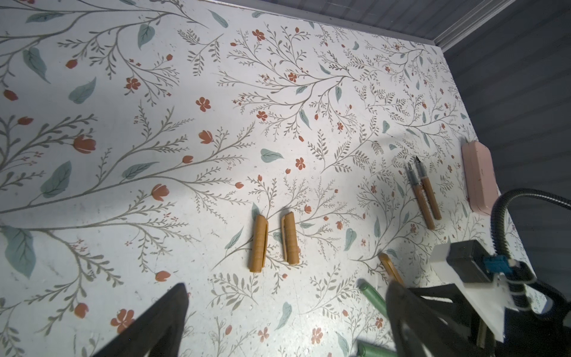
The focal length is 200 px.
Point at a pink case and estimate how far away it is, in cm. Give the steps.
Location: (476, 156)
Edges: (475, 141), (486, 215)
Apparent size = sqrt((486 - 475)^2 + (215 - 141)^2) = 75 px
Actual size: about 16.6 cm
Distance from the camera = focal length * actual size / apparent size = 200 * 16.6 / 75 = 44.3 cm
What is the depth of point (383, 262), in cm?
30.1
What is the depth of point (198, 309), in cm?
19.1
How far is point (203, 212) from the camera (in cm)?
21.3
